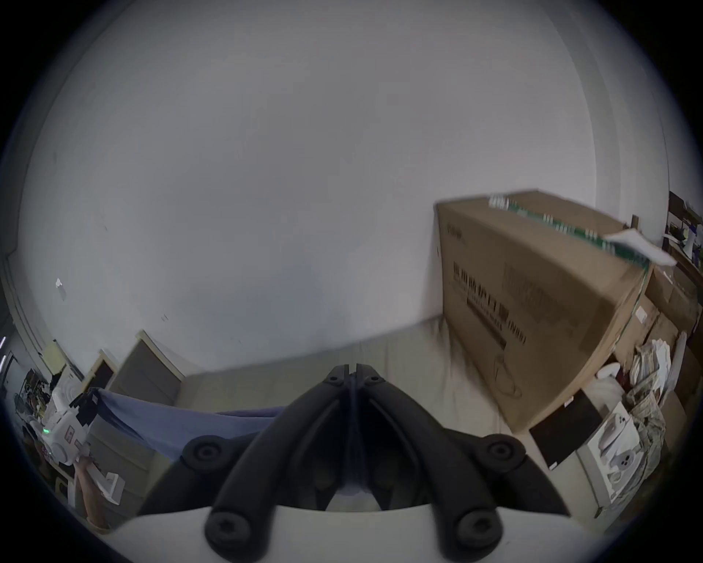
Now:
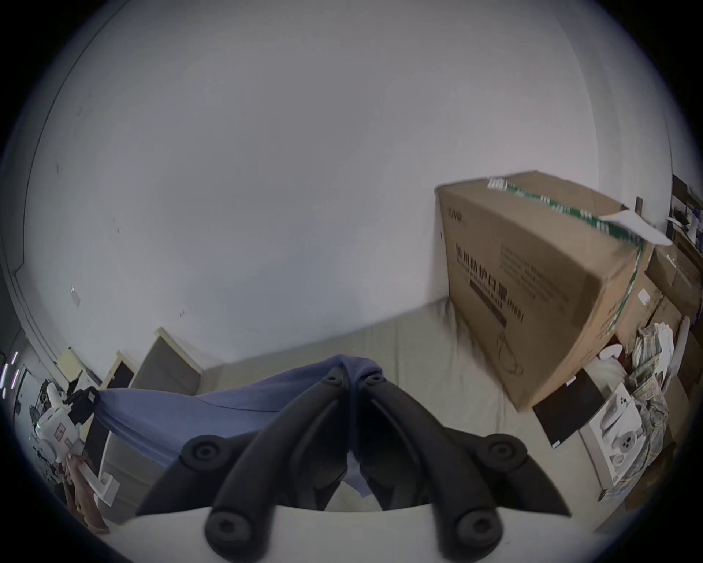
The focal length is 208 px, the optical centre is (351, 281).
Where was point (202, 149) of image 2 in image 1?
[198, 145]
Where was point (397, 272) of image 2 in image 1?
[391, 288]
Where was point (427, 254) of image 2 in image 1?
[423, 271]
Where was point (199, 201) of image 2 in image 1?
[190, 200]
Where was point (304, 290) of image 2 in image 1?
[293, 302]
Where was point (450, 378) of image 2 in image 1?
[442, 401]
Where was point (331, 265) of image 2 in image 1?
[322, 278]
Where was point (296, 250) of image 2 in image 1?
[286, 260]
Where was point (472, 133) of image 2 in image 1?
[476, 148]
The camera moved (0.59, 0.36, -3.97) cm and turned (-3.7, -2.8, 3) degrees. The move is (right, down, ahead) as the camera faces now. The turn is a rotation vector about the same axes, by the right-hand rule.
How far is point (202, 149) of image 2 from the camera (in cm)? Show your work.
In image 1: (198, 145)
Lens distortion: too large to triangulate
Depth ≈ 49.4 cm
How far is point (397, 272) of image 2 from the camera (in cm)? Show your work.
In image 1: (391, 288)
Lens distortion: small
Without the rotation = (391, 288) rotated by (3.7, 2.8, -3) degrees = (402, 272)
Parallax in x = 402 − 397 = 5 px, too small to triangulate
Depth ≈ 83.0 cm
